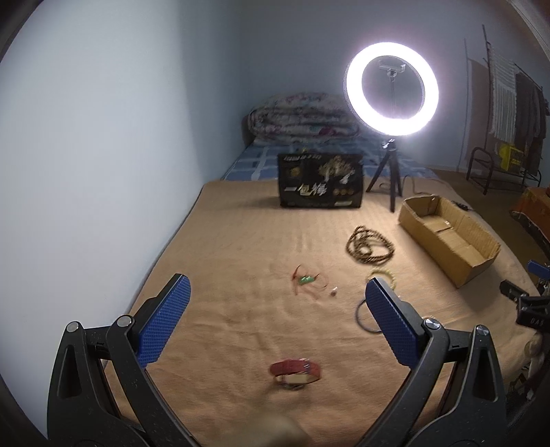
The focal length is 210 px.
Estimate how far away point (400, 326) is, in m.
0.068
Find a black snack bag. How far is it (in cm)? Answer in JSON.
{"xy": [312, 180], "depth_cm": 56.4}
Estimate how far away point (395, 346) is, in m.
0.068
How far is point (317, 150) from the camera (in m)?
1.134
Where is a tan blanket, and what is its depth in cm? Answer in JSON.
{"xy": [239, 247], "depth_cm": 46.6}
